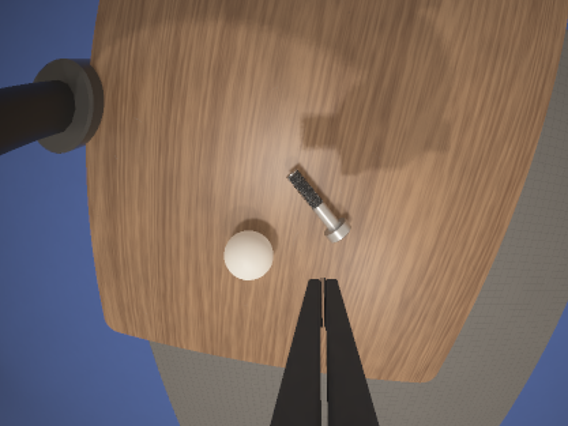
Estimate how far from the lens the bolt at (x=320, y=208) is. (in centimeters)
approximately 27.7 cm
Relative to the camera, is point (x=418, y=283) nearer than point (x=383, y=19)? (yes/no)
no
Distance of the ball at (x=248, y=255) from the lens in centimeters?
approximately 27.2 cm
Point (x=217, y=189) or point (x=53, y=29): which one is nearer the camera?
point (x=217, y=189)
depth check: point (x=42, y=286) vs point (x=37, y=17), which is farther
point (x=42, y=286)
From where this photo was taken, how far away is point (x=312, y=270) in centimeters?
approximately 31.6 cm
